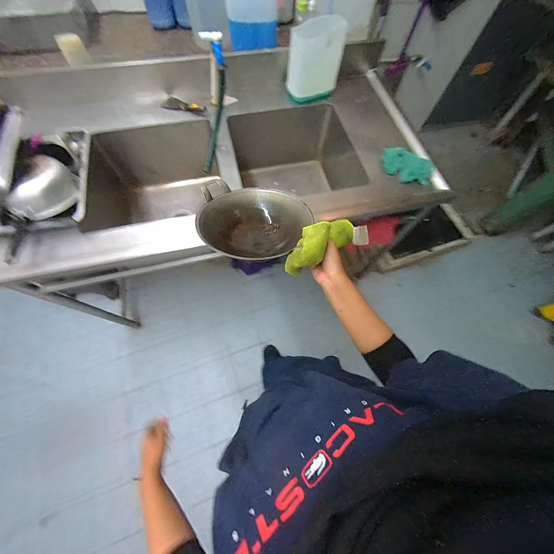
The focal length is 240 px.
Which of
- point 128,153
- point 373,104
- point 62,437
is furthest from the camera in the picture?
point 62,437

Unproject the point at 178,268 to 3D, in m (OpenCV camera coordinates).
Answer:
(-0.601, -0.051, 1.453)

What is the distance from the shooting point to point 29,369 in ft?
4.300

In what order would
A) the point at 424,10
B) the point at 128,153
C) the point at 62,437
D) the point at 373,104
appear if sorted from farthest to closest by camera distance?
the point at 424,10 > the point at 62,437 > the point at 373,104 > the point at 128,153

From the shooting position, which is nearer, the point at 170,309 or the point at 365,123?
the point at 365,123

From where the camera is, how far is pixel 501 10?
1.492m

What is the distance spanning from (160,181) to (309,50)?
0.787 meters

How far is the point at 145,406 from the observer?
1.344 m

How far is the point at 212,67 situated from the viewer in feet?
2.791

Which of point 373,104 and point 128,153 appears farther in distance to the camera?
point 373,104

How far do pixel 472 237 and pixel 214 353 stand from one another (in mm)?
1878

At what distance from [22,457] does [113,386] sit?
1.490ft

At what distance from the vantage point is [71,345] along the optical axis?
1.372 metres

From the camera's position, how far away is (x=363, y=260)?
1658 mm

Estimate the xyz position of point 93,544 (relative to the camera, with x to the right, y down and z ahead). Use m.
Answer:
(-0.889, 1.300, 1.149)

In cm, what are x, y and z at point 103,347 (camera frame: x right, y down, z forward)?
(-102.5, 41.7, 139.6)

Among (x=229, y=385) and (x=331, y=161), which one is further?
(x=229, y=385)

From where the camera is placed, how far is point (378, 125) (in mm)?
1102

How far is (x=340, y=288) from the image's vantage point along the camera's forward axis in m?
0.443

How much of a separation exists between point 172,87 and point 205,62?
0.174m

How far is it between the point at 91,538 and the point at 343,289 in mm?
1766

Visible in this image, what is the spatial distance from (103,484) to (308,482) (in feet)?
5.299

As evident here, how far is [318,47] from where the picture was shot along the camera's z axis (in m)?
0.869
